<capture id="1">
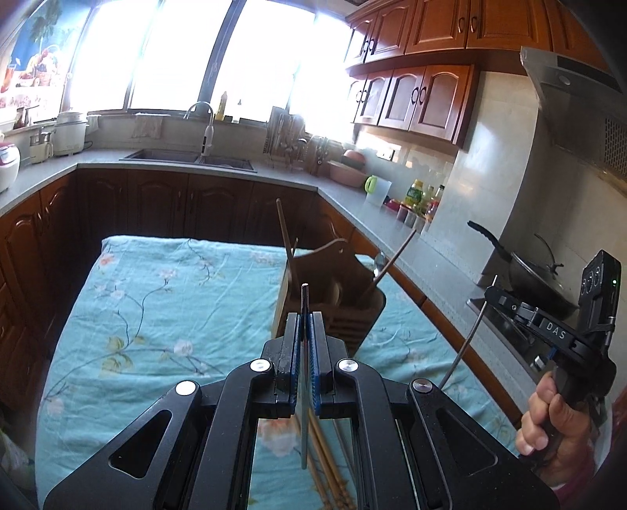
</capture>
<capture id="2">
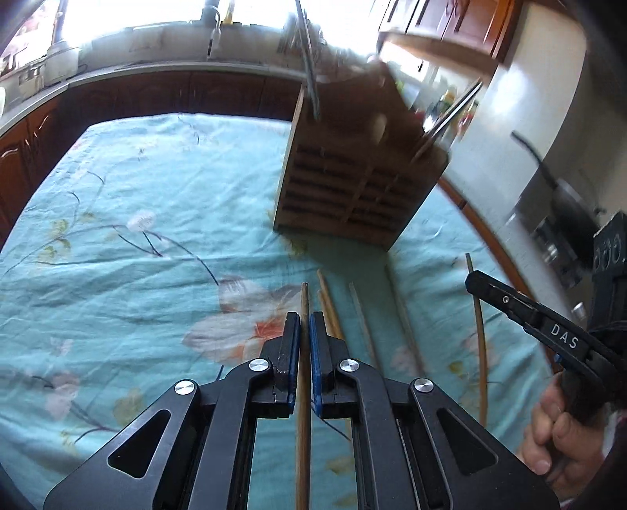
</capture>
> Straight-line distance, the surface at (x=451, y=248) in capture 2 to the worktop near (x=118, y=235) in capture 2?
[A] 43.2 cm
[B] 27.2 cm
A
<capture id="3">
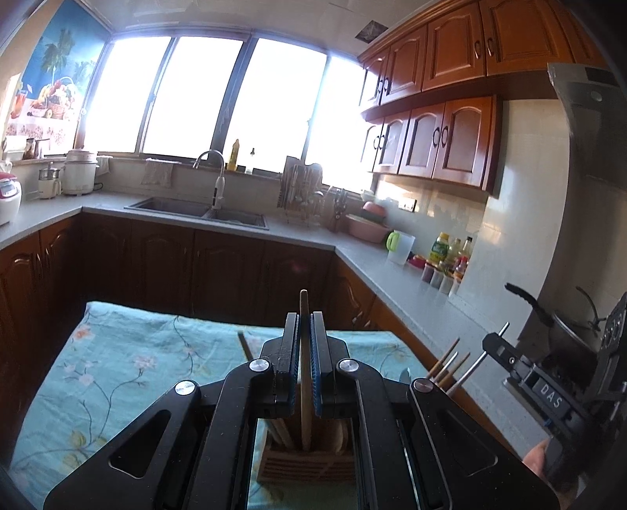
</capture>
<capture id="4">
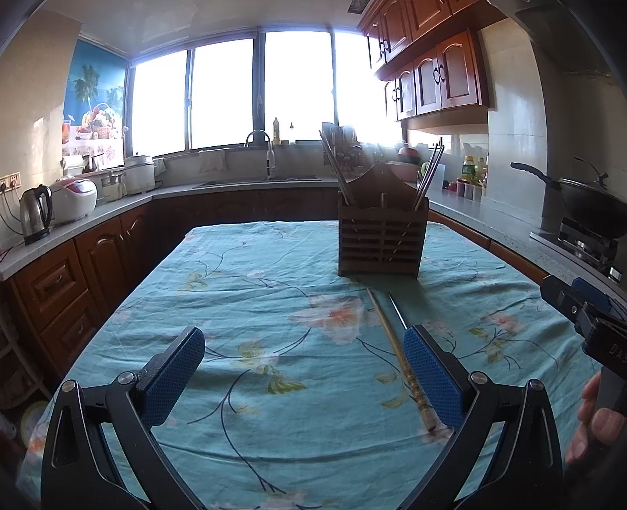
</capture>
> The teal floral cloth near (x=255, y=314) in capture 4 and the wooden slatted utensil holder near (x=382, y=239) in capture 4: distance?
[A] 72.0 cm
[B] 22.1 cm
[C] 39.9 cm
B
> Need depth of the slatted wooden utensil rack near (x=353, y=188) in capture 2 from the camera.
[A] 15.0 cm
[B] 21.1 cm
B
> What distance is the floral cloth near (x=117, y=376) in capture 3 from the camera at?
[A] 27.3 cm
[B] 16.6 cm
A
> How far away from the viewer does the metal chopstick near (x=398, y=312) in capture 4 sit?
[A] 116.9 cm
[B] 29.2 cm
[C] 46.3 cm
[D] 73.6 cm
B
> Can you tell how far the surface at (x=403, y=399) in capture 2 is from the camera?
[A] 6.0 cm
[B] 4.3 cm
A
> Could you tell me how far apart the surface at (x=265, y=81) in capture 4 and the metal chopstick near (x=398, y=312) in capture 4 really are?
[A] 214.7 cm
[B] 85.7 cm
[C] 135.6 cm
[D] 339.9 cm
A
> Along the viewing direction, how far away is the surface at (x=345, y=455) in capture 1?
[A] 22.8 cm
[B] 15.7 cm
A
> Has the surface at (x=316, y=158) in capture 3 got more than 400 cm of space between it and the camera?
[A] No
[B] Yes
A
